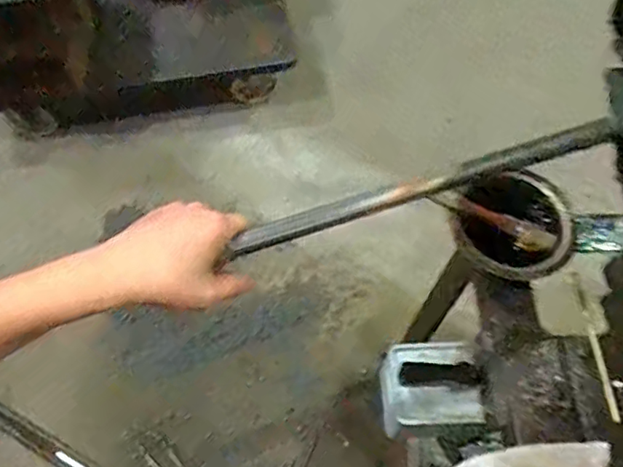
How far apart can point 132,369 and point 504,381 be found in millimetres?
881

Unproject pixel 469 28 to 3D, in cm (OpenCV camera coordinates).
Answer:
(40.7, -53.0, 149.1)

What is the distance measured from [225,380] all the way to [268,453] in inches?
7.24

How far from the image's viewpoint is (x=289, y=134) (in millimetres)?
1611

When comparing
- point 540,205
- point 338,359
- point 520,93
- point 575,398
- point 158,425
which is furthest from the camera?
point 520,93

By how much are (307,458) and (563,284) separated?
0.78 m

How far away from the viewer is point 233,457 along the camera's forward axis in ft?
4.01

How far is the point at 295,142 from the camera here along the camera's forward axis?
1.64 meters

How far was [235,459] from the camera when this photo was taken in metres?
1.22

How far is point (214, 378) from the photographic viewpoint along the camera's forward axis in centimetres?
128.0

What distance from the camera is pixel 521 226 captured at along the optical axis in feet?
2.02

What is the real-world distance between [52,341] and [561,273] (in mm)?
974

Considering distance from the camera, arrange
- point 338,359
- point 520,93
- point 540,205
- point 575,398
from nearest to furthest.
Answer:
point 575,398, point 540,205, point 338,359, point 520,93

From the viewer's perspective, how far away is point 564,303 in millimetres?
601

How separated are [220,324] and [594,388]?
917 millimetres

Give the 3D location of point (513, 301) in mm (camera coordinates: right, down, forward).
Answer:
(215, 73, 619)

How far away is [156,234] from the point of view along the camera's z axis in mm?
381

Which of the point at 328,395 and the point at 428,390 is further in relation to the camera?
the point at 328,395

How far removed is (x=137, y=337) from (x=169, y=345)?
7.5cm

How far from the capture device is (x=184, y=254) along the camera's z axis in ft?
1.26

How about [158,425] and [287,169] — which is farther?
[287,169]

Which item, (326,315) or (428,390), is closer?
(428,390)

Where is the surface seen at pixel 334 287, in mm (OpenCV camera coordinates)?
(55, 133, 1399)
